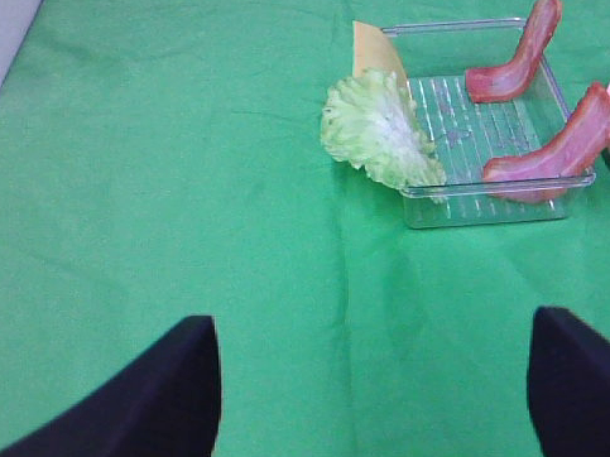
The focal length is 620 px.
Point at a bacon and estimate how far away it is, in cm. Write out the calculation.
Position in the image: (503, 82)
Edges: (476, 101), (561, 9)
Span in the image = √((561 − 476)² + (101 − 9)²) = 125 px
True span ≈ 10.1 cm
Depth = focal length × true span ÷ span in the image = 620 × 10.1 ÷ 125 = 50.1 cm
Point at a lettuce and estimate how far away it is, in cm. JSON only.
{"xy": [370, 129], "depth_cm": 43.7}
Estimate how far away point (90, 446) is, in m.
0.075
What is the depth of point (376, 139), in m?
0.431
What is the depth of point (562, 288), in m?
0.416
